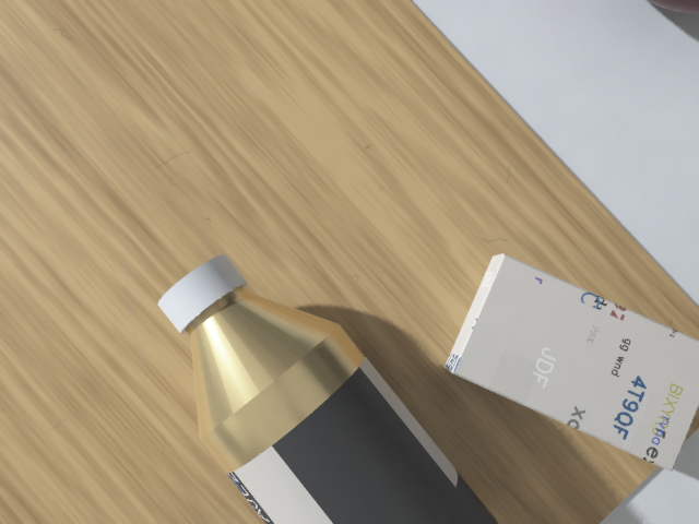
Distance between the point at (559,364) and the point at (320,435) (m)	0.102
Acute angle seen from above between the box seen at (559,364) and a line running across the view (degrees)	24
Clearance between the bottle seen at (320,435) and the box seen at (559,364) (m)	0.023
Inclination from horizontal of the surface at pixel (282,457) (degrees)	13
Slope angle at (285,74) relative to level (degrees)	0
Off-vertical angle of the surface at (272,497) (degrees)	55
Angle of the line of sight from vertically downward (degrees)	3
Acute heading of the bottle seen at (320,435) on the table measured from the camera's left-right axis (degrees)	51
